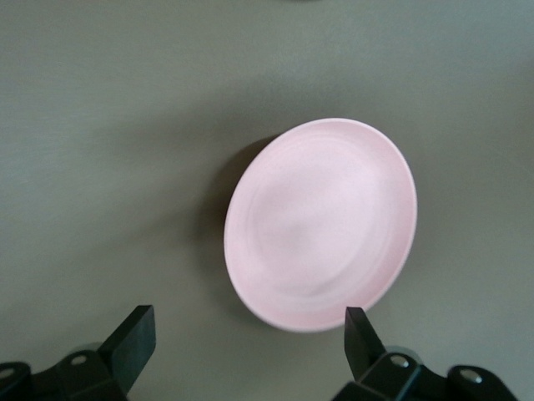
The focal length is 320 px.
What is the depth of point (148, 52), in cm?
24.6
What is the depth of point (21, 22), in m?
0.22
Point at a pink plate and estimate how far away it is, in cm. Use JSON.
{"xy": [319, 229], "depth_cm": 32.1}
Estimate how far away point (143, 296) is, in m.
0.28
